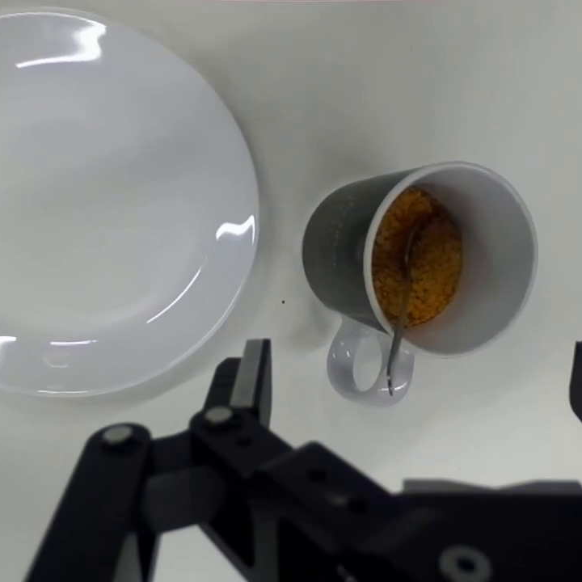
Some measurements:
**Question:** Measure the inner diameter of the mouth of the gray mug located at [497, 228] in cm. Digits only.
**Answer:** 8

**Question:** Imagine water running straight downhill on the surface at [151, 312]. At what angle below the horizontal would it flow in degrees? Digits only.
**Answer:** 9

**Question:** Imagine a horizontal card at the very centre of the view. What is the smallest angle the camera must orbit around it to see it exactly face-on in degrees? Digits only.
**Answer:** 17

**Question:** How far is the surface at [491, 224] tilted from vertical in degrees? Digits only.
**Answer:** 2

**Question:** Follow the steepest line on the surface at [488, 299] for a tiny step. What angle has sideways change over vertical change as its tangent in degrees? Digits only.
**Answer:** 4

